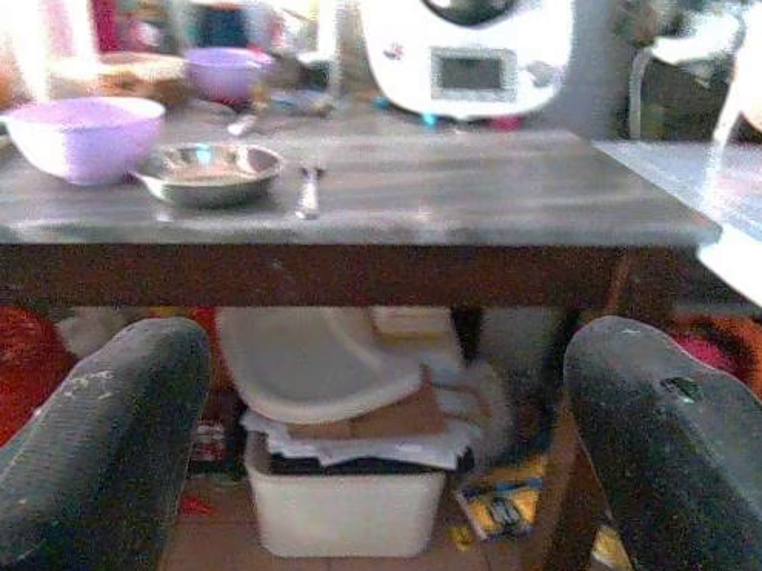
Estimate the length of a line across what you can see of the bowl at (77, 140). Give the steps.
Actual size ≈ 12.4 cm
Edge pixels: (13, 140), (154, 140)
Size in the image = 154 − 13 = 141 px
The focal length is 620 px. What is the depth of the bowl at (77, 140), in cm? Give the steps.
Depth = focal length × actual size ÷ size in the image = 620 × 12.4 ÷ 141 = 54.5 cm
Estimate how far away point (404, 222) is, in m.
0.520
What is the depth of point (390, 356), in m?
1.055
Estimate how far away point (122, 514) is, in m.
0.067
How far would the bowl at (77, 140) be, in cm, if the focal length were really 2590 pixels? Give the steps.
Depth = focal length × actual size ÷ size in the image = 2590 × 12.4 ÷ 141 = 227.8 cm
